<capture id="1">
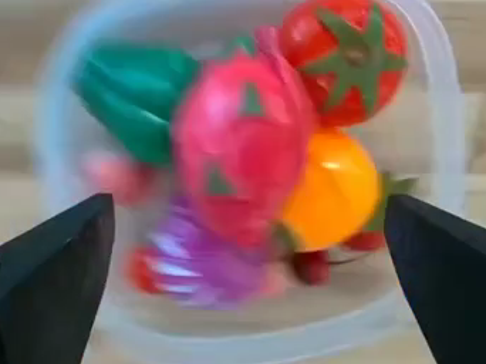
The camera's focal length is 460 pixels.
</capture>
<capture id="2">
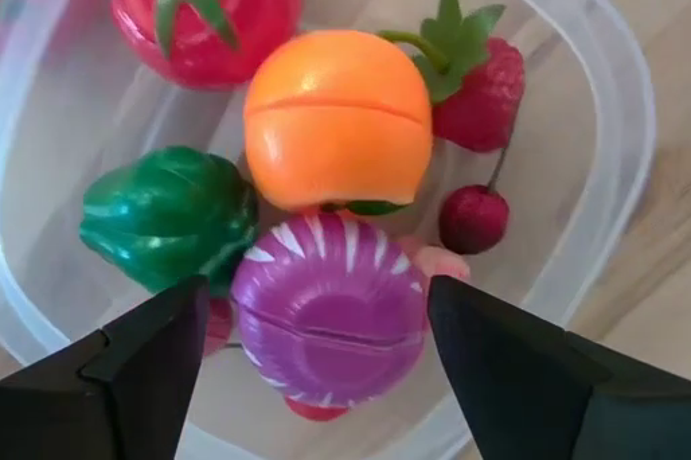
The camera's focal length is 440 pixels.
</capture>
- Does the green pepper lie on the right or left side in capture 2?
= left
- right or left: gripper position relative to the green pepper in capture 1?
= right
